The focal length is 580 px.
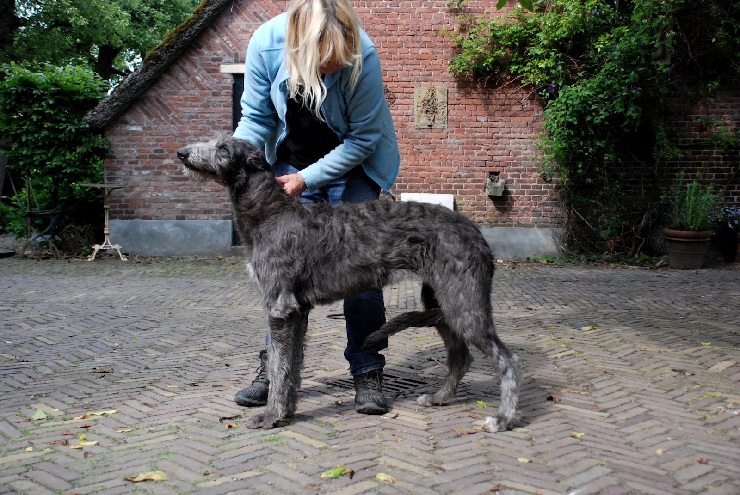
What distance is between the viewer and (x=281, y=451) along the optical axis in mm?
3016

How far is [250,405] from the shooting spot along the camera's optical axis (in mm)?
3734

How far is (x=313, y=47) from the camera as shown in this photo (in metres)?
3.28

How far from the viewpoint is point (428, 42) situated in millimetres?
11242

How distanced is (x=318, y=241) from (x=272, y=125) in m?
0.95

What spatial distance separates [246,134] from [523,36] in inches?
343

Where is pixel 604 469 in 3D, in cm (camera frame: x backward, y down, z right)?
(-279, 107, 113)

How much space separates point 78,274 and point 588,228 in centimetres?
924

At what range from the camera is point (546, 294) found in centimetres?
794

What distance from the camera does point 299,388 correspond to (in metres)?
3.67

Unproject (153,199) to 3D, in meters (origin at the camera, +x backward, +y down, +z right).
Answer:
(-11.36, -0.93, -4.24)

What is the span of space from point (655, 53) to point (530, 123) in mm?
2417

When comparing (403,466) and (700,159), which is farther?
(700,159)

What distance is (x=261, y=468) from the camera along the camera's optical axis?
2.82 metres

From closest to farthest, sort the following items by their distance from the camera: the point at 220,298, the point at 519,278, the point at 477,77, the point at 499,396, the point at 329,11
the point at 329,11, the point at 499,396, the point at 220,298, the point at 519,278, the point at 477,77

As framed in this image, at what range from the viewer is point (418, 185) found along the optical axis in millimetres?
11359

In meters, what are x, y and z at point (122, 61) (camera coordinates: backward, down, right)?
(-29.00, -9.28, -12.36)

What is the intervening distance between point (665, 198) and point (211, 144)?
33.4ft

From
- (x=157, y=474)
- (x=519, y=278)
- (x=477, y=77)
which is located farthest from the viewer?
(x=477, y=77)

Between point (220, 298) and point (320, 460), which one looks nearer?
point (320, 460)

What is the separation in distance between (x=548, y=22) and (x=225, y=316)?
26.1ft

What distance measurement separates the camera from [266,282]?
332 centimetres

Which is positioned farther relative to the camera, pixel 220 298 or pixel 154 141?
pixel 154 141
